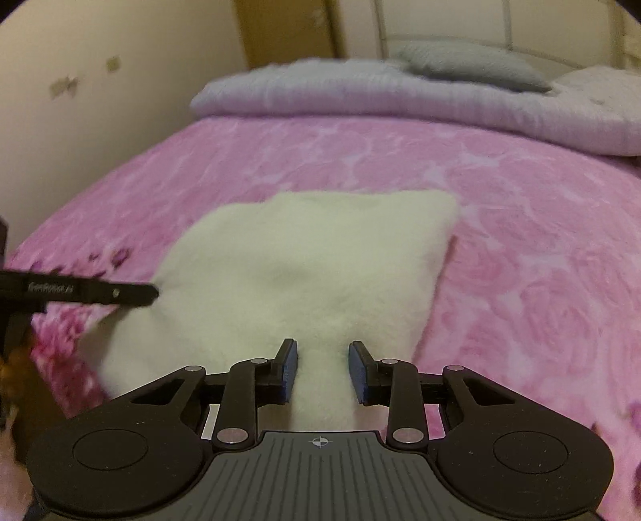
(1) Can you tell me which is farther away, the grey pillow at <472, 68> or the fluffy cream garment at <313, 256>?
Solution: grey pillow
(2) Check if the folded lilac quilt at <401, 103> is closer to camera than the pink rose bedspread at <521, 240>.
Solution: no
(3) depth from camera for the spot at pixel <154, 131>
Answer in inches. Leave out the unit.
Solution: 53.0
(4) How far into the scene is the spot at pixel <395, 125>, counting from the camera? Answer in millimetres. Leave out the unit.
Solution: 631
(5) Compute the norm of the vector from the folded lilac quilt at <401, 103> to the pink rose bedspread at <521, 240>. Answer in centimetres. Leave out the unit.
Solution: 52.8
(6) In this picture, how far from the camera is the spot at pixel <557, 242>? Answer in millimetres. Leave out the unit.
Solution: 267
